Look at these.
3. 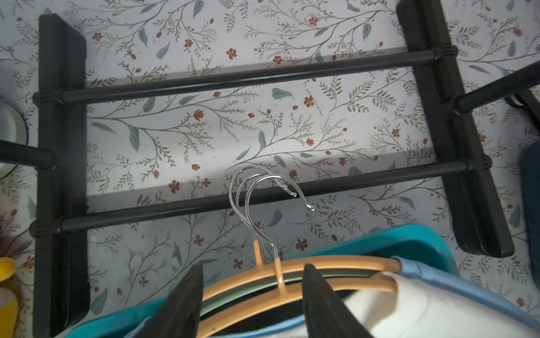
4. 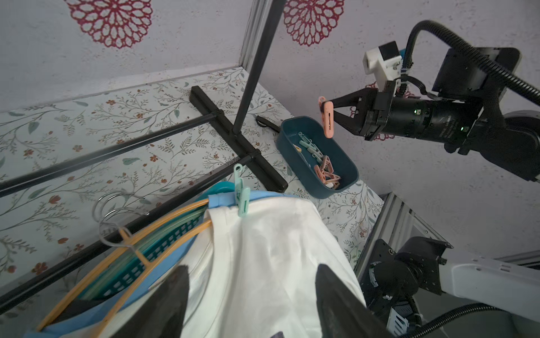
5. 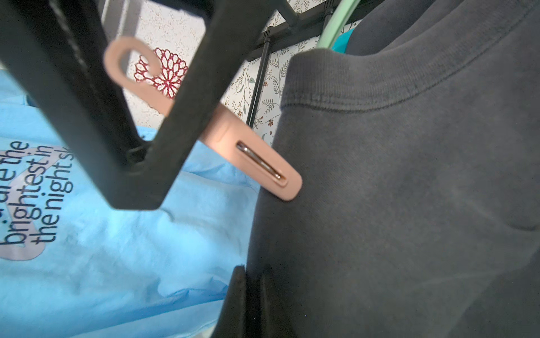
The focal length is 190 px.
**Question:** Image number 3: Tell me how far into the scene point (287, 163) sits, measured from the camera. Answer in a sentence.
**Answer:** Looking through the camera, point (287, 163) is about 27.9 centimetres away.

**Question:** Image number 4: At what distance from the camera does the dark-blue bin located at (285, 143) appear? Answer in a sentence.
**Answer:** The estimated depth of the dark-blue bin located at (285, 143) from the camera is 53.1 centimetres.

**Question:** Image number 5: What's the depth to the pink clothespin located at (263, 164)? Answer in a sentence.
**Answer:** From where the picture was taken, the pink clothespin located at (263, 164) is about 7.1 centimetres away.

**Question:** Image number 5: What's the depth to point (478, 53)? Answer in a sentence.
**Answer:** The estimated depth of point (478, 53) from the camera is 8.2 centimetres.

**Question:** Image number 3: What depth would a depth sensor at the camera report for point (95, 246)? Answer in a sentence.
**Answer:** Point (95, 246) lies at roughly 26.0 centimetres from the camera.

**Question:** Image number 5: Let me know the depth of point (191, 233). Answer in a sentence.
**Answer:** The estimated depth of point (191, 233) from the camera is 26.5 centimetres.

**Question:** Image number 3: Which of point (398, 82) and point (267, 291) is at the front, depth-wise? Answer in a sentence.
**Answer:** The nearer to the camera, of point (398, 82) and point (267, 291), is point (267, 291).

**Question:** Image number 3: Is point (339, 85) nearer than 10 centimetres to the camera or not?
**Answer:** no

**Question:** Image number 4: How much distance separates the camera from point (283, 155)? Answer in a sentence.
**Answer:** The picture puts point (283, 155) at a depth of 55.1 centimetres.

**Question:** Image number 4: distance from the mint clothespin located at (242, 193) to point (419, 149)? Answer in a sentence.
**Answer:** In the real scene, the mint clothespin located at (242, 193) and point (419, 149) are separated by 57.6 centimetres, point to point.

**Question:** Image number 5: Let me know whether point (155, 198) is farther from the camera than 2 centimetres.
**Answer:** yes

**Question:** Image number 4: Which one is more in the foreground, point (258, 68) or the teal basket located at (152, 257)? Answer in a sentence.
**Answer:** Comparing point (258, 68) with the teal basket located at (152, 257), the nearer to the camera is the teal basket located at (152, 257).

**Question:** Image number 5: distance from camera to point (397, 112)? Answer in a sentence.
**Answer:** The depth of point (397, 112) is 8.6 centimetres.

